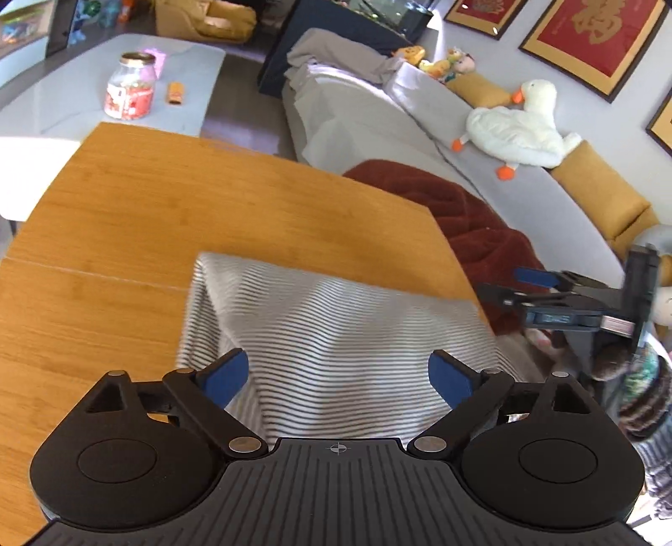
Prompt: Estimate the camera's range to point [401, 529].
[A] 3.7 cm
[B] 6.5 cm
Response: A

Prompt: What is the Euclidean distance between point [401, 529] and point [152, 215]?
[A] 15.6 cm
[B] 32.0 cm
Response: B

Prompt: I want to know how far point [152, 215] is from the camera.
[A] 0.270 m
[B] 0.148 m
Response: A

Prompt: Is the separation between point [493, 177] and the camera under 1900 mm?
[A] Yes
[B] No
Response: A

